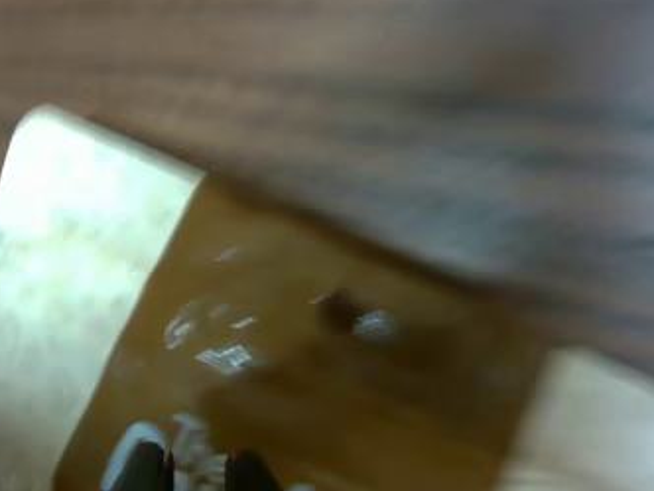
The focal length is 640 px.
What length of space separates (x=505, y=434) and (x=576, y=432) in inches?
0.44

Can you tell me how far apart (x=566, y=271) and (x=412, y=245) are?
0.027 m

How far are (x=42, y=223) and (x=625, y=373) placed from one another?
0.394 feet

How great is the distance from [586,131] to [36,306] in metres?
0.115

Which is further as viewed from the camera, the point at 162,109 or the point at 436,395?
the point at 162,109

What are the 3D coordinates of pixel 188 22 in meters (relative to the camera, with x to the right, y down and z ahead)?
(-0.030, -0.049, 0.136)

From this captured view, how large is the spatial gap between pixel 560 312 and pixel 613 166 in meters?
0.026

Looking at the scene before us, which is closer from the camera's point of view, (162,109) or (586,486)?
(586,486)

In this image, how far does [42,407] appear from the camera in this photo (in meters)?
0.137

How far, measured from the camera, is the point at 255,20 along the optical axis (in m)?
0.132

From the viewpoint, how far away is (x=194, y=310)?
125mm

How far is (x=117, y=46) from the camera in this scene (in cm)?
14.2

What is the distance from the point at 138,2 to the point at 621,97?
0.098m

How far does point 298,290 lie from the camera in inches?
4.81

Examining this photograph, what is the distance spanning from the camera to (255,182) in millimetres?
136

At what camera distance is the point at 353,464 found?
11.7cm

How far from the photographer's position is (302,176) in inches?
5.21

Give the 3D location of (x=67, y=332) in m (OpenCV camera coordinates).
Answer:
(-0.057, 0.019, 0.133)

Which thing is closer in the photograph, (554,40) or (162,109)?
(554,40)

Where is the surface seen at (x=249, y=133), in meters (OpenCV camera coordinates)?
(-0.017, -0.024, 0.135)

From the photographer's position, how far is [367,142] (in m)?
0.128
